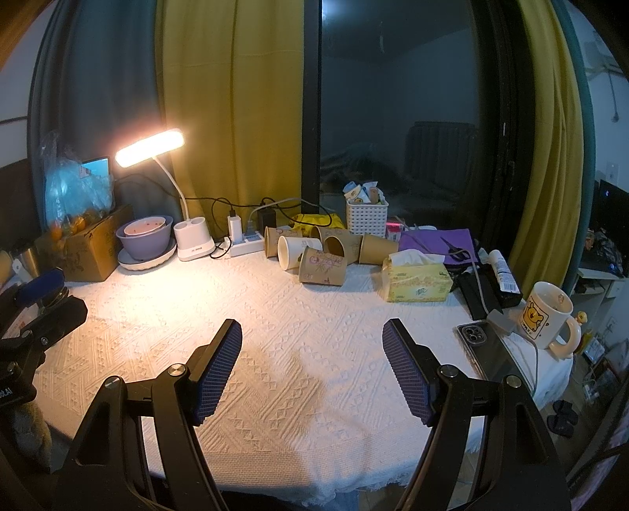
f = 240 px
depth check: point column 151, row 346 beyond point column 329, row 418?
Yep.
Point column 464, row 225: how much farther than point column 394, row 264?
58.4 cm, approximately.
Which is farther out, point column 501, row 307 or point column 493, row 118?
point column 493, row 118
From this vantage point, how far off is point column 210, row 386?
Estimated at 7.3 cm.
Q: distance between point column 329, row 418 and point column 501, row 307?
I get 37.5 cm.
